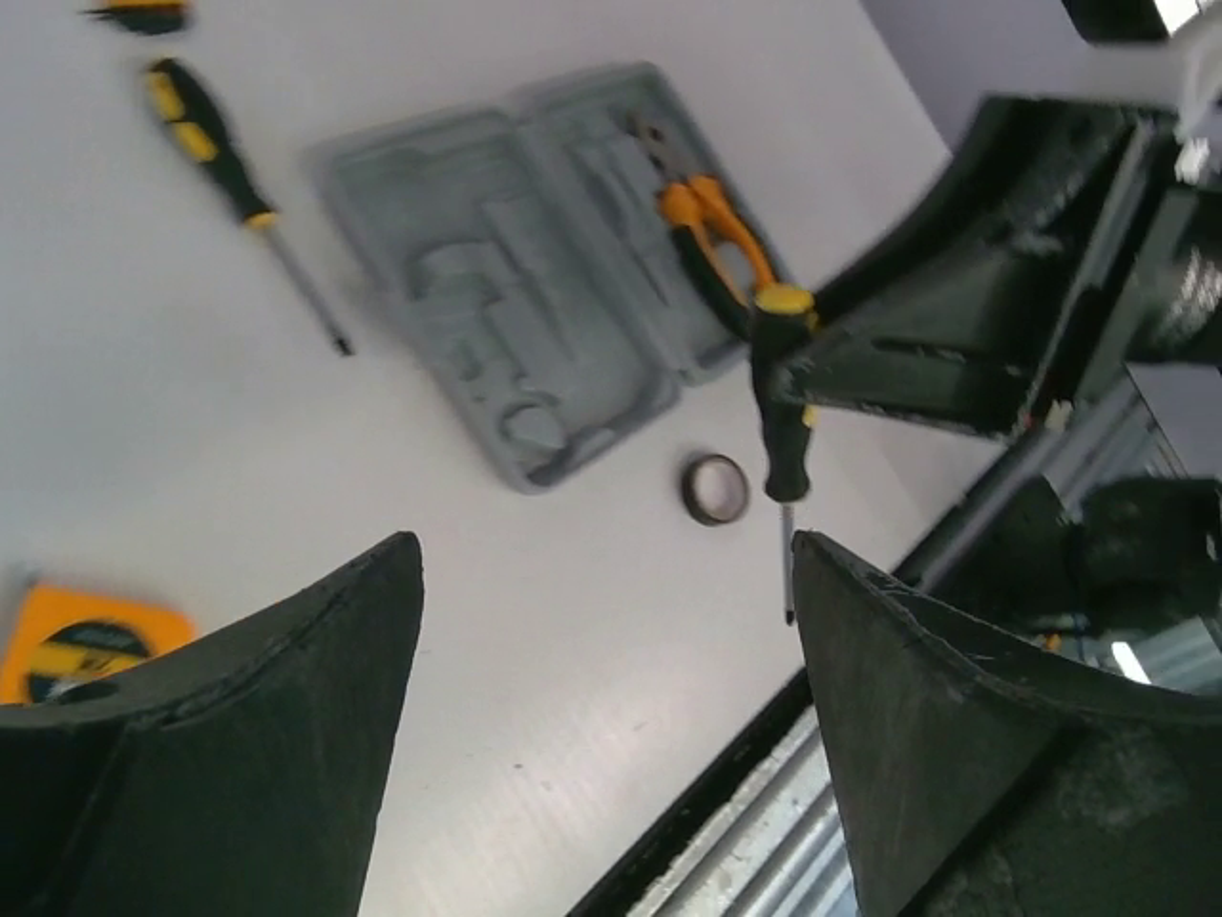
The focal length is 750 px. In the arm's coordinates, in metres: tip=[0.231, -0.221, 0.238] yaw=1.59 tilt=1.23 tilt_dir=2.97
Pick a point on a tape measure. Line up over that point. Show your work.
Tape measure: pixel (73, 639)
Spot straight below the gripper: (387, 633)
Gap right in the image ≈ -0.118 m
Gap up in the image ≈ -0.007 m
Image right, in the arm's axes = (cos(yaw), sin(yaw)) = (cos(1.59), sin(1.59)) = (-0.019, 1.000)
Image up, in the arm's axes = (-sin(yaw), cos(yaw)) = (-1.000, -0.019)
Move = gap right · image right + gap up · image up = -0.118 · (-0.019, 1.000) + (-0.007) · (-1.000, -0.019) = (0.009, -0.118) m
Goal = tip + move = (0.231, -0.221) + (0.009, -0.118) = (0.240, -0.339) m
Distance to move = √(0.009² + (-0.118)²) = 0.118 m
Already lined up (within 0.02 m)? 0.118 ≥ 0.02, so no
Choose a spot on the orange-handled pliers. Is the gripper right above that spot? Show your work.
Orange-handled pliers: pixel (694, 205)
Spot straight below the gripper: (387, 633)
Gap right in the image ≈ 0.162 m
Gap up in the image ≈ 0.265 m
Image right, in the arm's axes = (cos(yaw), sin(yaw)) = (cos(1.59), sin(1.59)) = (-0.019, 1.000)
Image up, in the arm's axes = (-sin(yaw), cos(yaw)) = (-1.000, -0.019)
Move = gap right · image right + gap up · image up = 0.162 · (-0.019, 1.000) + 0.265 · (-1.000, -0.019) = (-0.268, 0.157) m
Goal = tip + move = (0.231, -0.221) + (-0.268, 0.157) = (-0.037, -0.064) m
Distance to move = √((-0.268)² + 0.157²) = 0.311 m
Lined up (within 0.02 m)? 0.311 ≥ 0.02, so no
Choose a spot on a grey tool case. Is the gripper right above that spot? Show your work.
Grey tool case: pixel (506, 234)
Spot straight below the gripper: (387, 633)
Gap right in the image ≈ 0.043 m
Gap up in the image ≈ 0.213 m
Image right, in the arm's axes = (cos(yaw), sin(yaw)) = (cos(1.59), sin(1.59)) = (-0.019, 1.000)
Image up, in the arm's axes = (-sin(yaw), cos(yaw)) = (-1.000, -0.019)
Move = gap right · image right + gap up · image up = 0.043 · (-0.019, 1.000) + 0.213 · (-1.000, -0.019) = (-0.214, 0.039) m
Goal = tip + move = (0.231, -0.221) + (-0.214, 0.039) = (0.017, -0.182) m
Distance to move = √((-0.214)² + 0.039²) = 0.218 m
Lined up (within 0.02 m)? 0.218 ≥ 0.02, so no
